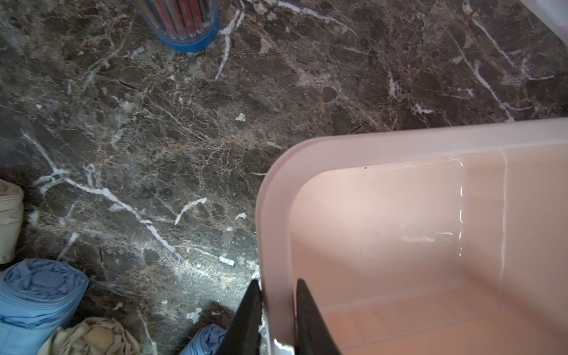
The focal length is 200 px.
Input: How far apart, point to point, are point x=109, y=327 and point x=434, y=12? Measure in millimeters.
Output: Around 481 millimeters.
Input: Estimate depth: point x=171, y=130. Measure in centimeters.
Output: Depth: 20.6 centimeters.
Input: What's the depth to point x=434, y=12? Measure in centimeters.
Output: It's about 23.3 centimeters away.
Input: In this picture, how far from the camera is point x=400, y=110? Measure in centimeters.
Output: It's roughly 23.9 centimeters from the lens.
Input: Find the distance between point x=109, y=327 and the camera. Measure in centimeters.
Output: That's 20.1 centimeters.
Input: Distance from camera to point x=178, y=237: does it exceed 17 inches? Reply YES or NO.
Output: NO
